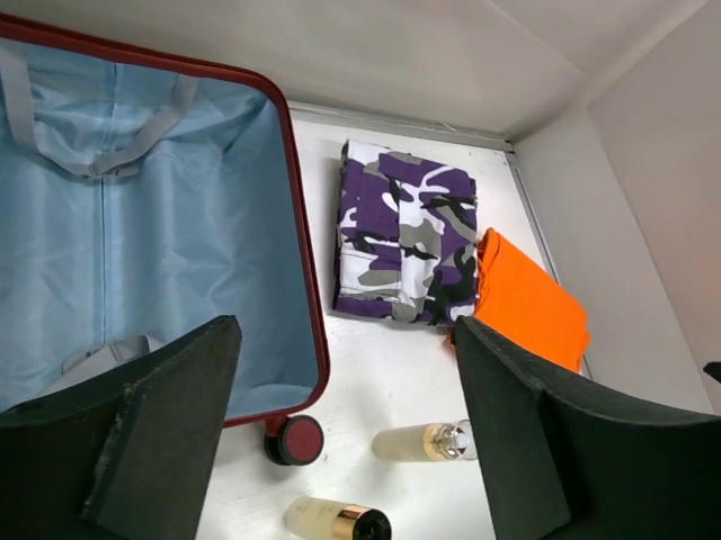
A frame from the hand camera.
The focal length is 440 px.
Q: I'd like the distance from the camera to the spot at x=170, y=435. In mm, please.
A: Approximately 97 millimeters
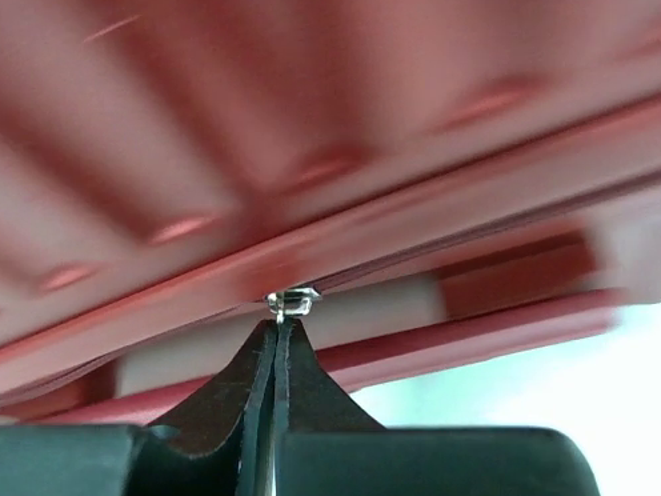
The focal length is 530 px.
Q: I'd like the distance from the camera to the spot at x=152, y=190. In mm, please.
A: Approximately 103 millimeters
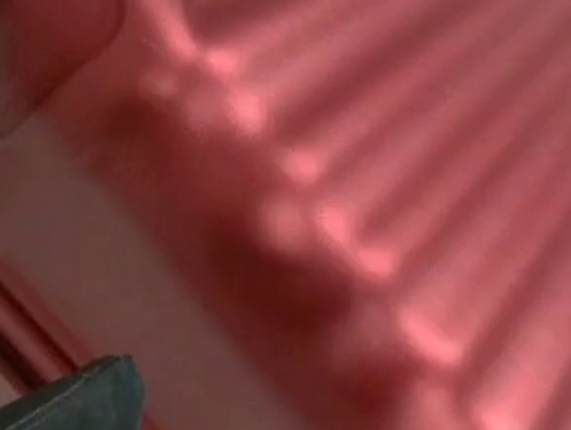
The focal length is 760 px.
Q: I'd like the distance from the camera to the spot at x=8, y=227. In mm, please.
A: Approximately 218 millimeters
